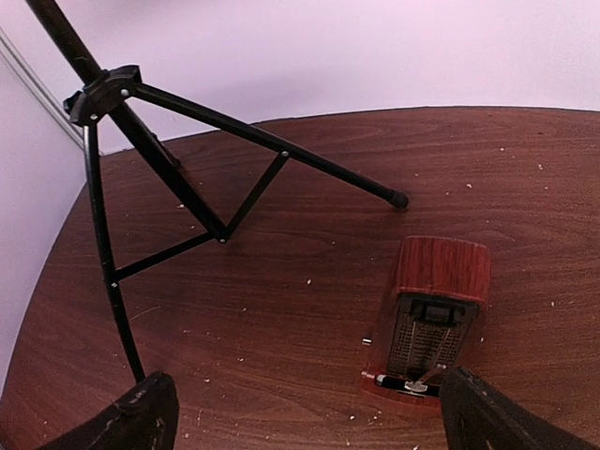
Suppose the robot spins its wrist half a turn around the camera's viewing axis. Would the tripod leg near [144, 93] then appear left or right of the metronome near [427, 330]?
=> Right
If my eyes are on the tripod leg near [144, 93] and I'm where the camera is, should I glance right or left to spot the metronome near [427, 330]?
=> Right
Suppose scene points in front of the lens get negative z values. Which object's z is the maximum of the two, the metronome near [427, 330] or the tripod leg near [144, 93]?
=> The metronome
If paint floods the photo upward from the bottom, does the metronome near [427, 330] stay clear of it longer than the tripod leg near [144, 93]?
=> No
